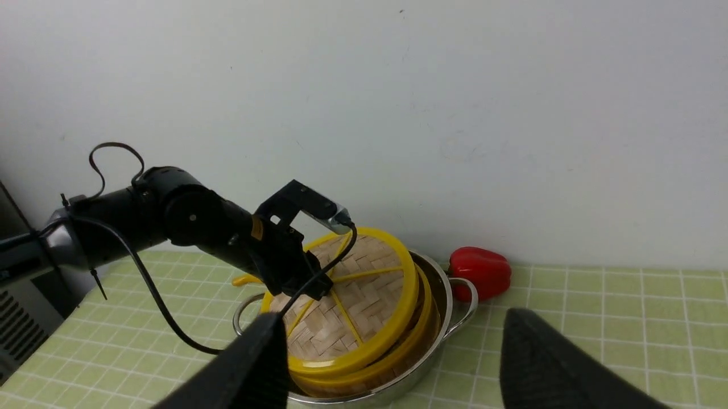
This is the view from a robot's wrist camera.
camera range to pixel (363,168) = 30.2in
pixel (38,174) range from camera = 41.0in
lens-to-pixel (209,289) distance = 37.5in
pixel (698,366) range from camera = 23.3in
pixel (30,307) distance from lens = 42.3in
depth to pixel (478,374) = 26.1in
